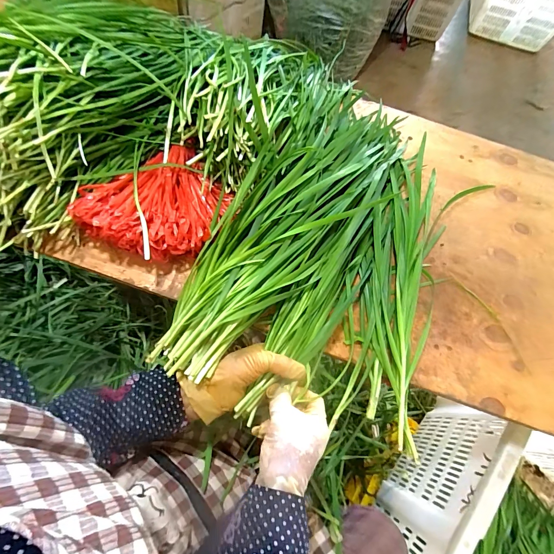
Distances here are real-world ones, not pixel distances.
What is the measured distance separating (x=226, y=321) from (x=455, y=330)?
0.314 meters

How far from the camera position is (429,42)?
66.76 inches

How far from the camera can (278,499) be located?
27.1cm

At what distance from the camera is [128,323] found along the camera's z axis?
0.808 meters

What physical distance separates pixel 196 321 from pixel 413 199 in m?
0.376

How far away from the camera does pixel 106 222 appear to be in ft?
1.243

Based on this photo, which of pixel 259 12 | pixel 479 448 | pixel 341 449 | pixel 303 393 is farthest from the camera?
pixel 259 12

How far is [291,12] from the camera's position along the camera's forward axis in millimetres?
1280

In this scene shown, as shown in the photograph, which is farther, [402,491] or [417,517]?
[402,491]

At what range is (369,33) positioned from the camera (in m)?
1.354

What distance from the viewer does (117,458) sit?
0.334 metres

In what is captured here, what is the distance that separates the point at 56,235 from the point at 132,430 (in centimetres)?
27.0

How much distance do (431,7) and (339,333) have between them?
196.0cm

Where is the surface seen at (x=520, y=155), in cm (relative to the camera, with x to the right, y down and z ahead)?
(43.8, -21.9, 56.5)

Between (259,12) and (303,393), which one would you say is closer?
(303,393)

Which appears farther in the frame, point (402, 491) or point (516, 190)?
point (402, 491)

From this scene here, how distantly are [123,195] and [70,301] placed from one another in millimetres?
453

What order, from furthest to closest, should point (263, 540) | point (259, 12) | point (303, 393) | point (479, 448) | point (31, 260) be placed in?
1. point (259, 12)
2. point (31, 260)
3. point (479, 448)
4. point (303, 393)
5. point (263, 540)

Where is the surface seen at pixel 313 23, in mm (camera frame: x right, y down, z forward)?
(149, -1031, 1280)

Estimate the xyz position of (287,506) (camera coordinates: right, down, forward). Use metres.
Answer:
(0.009, 0.197, 0.270)

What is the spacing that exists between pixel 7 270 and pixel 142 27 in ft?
1.954

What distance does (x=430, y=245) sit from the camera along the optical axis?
47.1 centimetres

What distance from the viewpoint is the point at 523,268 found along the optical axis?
47.8 cm
